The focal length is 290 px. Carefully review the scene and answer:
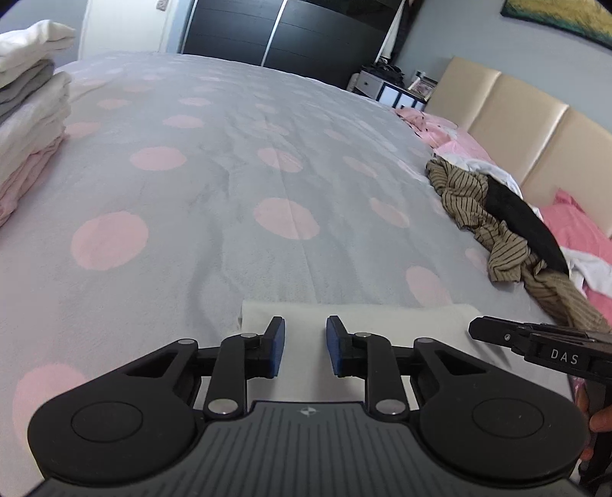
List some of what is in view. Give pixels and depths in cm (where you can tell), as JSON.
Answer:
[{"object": "beige headboard", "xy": [536, 122], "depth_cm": 86.3}, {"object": "folded white garment", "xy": [383, 325]}]

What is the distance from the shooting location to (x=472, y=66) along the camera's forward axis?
118.4 cm

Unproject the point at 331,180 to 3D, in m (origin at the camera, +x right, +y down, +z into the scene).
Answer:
(0.037, -0.118, 0.435)

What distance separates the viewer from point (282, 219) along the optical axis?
1.027ft

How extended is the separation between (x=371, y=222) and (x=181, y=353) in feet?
1.082

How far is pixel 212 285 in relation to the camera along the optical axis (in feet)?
0.709

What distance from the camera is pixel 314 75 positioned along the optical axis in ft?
6.922

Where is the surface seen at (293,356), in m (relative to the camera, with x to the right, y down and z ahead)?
(-0.009, 0.063, 0.173)

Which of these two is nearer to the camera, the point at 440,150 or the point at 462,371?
the point at 462,371

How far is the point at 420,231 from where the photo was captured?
1.372 feet

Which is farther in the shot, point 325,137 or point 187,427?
point 325,137

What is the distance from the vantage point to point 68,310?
149 mm

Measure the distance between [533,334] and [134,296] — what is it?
0.300m

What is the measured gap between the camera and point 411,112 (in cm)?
127.2

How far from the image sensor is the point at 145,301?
18.3 cm

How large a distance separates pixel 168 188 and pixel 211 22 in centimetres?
234.3

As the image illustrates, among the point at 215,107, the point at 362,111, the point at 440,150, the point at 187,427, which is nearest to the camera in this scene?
the point at 187,427

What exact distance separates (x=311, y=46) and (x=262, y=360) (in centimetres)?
256.0
